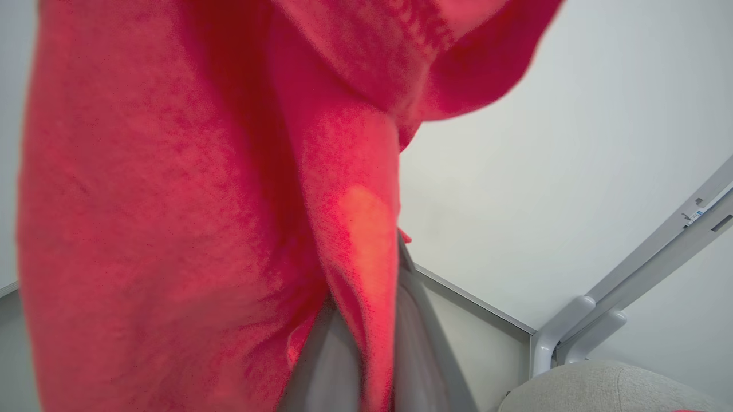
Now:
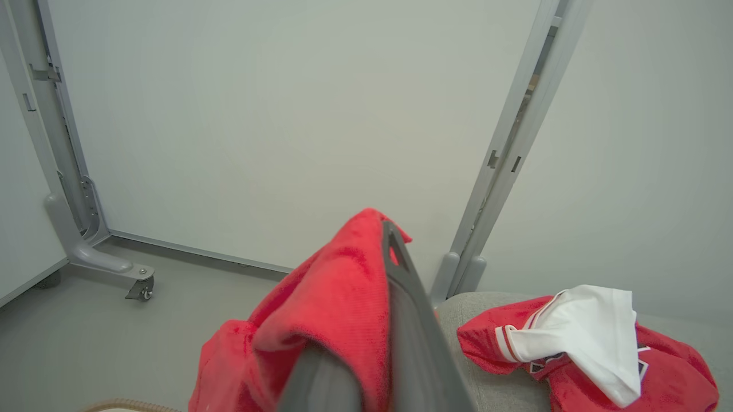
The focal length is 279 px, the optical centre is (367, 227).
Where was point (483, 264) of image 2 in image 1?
[622, 322]
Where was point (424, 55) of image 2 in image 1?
[650, 65]
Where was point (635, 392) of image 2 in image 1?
out of view
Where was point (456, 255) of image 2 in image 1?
[592, 301]
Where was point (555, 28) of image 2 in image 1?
out of view
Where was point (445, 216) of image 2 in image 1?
[598, 255]
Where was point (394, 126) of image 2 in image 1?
[577, 141]
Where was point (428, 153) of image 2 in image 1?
[607, 181]
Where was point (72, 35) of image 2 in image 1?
out of view
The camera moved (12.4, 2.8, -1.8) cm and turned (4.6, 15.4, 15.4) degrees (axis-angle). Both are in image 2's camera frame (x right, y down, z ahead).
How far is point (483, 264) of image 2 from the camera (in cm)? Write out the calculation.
In image 1: (622, 322)
Lens distortion: too large to triangulate
Estimated depth: about 71.4 cm
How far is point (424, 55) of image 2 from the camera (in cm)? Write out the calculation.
In image 1: (650, 65)
Lens distortion: too large to triangulate
Estimated depth: about 52.2 cm
